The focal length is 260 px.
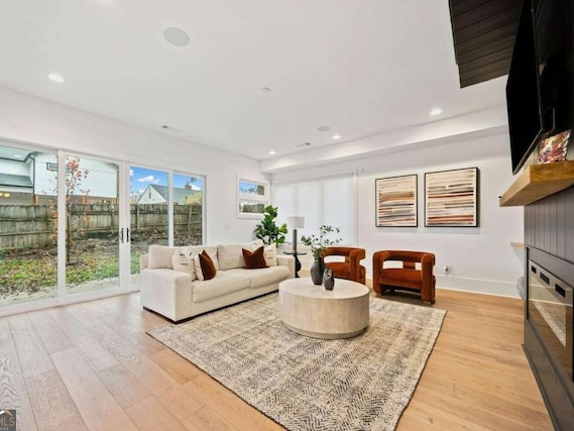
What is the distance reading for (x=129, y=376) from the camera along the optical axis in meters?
1.95

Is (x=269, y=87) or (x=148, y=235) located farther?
(x=148, y=235)

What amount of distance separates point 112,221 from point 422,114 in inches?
207

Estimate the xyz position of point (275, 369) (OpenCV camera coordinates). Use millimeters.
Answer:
(-95, 1215, 2076)

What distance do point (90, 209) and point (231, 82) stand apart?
119 inches

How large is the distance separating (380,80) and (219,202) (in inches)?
160

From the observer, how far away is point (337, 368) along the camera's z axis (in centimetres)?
210

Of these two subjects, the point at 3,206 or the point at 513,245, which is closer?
the point at 3,206

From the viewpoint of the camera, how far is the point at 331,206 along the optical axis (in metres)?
6.19

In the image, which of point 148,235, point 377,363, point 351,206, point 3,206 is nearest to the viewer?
point 377,363

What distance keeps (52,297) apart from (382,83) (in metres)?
5.29

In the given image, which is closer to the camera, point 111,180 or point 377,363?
point 377,363

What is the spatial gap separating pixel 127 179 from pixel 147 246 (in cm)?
125

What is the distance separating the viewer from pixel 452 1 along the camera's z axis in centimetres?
177

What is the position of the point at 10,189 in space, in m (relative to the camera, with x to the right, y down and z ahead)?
(-3.68, -0.35, 3.32)

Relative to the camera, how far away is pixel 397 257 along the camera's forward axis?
437 cm

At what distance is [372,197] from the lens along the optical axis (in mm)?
5586

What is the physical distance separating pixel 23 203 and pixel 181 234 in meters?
2.41

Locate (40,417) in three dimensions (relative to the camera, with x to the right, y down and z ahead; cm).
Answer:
(-149, 122, 152)

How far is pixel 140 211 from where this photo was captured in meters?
4.64

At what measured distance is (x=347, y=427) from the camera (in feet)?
4.96

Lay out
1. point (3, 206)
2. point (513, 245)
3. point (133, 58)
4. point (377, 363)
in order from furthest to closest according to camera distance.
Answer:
point (513, 245), point (3, 206), point (133, 58), point (377, 363)

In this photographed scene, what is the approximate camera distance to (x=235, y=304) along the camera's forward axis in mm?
3649
